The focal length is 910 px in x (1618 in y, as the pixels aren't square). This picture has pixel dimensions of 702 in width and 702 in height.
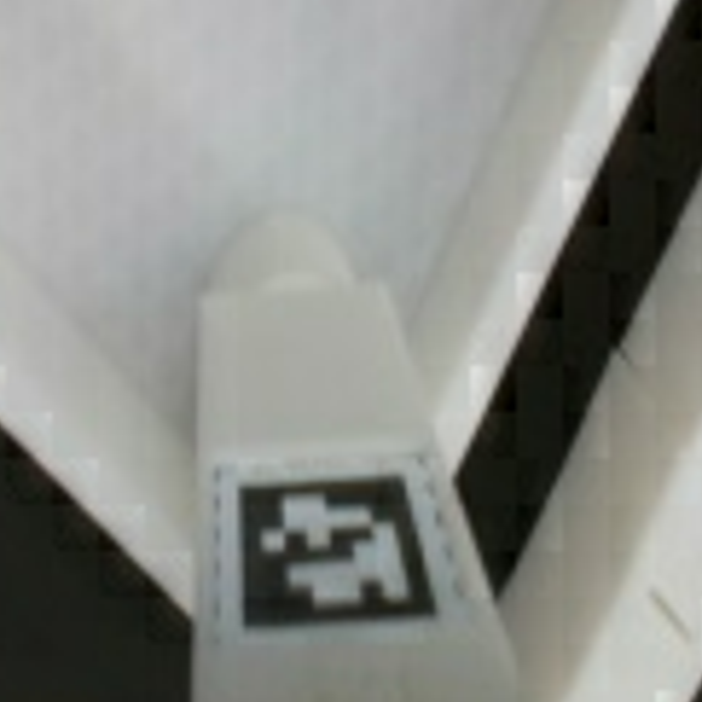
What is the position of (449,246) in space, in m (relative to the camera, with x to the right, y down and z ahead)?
(0.019, -0.011, 0.180)

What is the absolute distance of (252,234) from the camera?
172mm

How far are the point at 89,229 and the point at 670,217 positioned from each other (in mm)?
113

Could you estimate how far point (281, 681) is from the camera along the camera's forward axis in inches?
3.36

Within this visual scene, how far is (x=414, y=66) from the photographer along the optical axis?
0.173 meters

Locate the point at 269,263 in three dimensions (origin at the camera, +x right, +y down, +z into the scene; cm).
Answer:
(-1.5, -0.9, 16.7)

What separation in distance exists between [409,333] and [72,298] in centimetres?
6.5

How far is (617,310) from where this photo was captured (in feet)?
0.622

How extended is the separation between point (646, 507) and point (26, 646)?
0.123 metres

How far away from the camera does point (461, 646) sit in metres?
0.090

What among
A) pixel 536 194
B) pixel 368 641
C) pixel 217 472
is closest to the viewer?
pixel 368 641

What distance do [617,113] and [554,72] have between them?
0.066 feet

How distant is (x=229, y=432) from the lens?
0.119m

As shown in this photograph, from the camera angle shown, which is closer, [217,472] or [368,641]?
[368,641]

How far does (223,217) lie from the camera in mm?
173

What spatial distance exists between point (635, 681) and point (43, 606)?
4.57 inches

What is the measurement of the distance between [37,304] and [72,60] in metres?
0.026

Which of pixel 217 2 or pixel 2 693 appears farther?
pixel 2 693

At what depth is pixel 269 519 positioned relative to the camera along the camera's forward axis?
4.12 inches

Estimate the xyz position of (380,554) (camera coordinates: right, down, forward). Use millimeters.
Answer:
(3, 13, 100)

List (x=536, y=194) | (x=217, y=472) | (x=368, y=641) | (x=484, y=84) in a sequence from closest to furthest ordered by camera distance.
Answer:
(x=368, y=641)
(x=217, y=472)
(x=536, y=194)
(x=484, y=84)

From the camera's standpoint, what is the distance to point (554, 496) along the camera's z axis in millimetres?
194

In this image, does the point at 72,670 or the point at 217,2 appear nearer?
the point at 217,2
